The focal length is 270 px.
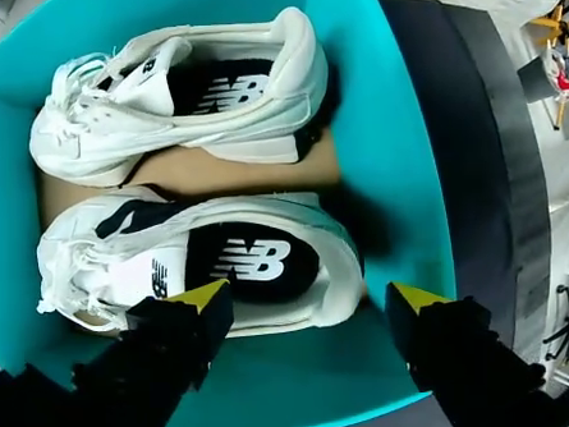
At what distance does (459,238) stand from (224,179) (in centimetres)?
24.5

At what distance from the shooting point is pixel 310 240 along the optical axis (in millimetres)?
132

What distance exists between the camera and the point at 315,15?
0.568 ft

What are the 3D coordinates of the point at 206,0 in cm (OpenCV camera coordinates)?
(-6.9, -16.8, 16.0)

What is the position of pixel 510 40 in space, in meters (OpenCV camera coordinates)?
(1.415, -1.063, 0.963)

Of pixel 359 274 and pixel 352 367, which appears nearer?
pixel 359 274

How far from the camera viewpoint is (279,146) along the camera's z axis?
0.658 ft

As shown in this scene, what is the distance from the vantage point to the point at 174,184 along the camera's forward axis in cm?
22.9

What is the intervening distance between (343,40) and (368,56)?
0.119 ft

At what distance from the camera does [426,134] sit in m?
0.095

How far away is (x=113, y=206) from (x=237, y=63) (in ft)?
0.482

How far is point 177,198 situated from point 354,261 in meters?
0.173

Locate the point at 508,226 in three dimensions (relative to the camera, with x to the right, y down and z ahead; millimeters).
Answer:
(270, 25, 244)

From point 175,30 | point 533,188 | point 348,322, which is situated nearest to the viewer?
point 175,30

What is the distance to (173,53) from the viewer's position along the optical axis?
0.124m

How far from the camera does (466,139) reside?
238mm

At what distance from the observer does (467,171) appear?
9.45 inches

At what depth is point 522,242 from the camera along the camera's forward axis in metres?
0.246

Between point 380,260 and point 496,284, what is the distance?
0.686 feet

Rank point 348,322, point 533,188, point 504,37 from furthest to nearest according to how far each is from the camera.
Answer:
1. point 504,37
2. point 533,188
3. point 348,322

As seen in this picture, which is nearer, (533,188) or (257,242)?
(257,242)

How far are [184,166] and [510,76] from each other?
16.81 inches
